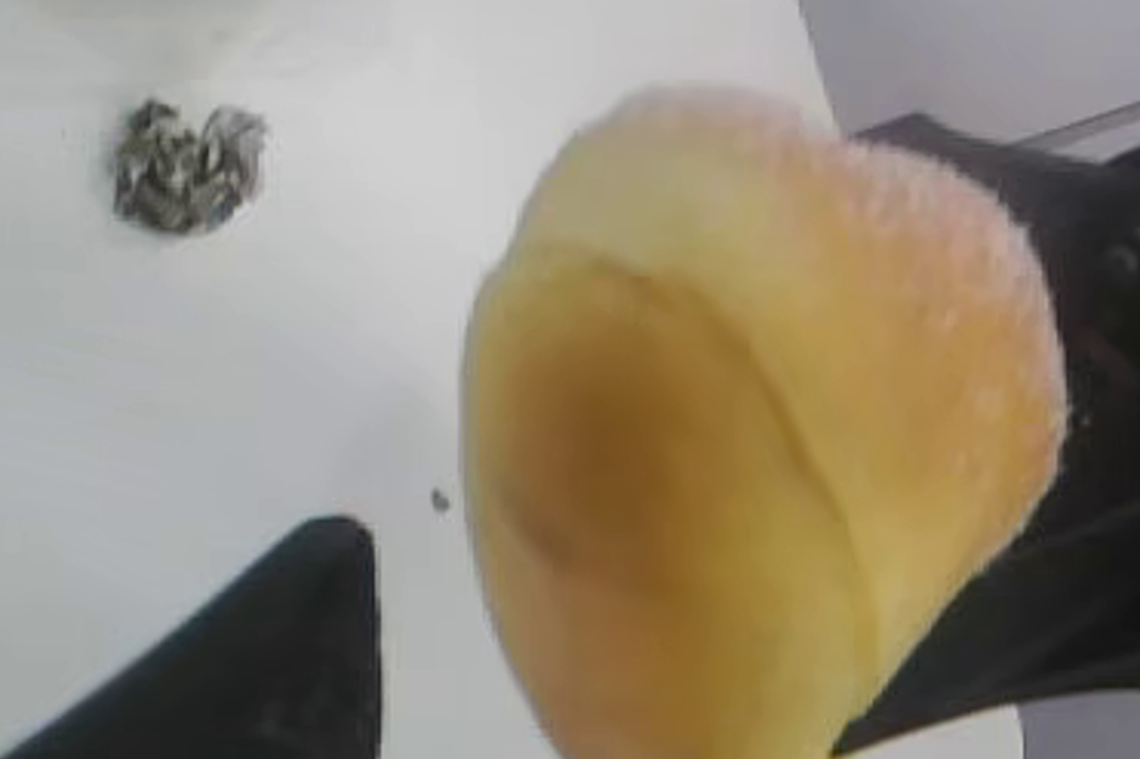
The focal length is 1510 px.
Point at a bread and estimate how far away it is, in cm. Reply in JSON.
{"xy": [766, 367], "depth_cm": 13.5}
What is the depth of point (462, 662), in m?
0.44
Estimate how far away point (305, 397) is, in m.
0.41
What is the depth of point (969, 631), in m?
0.20
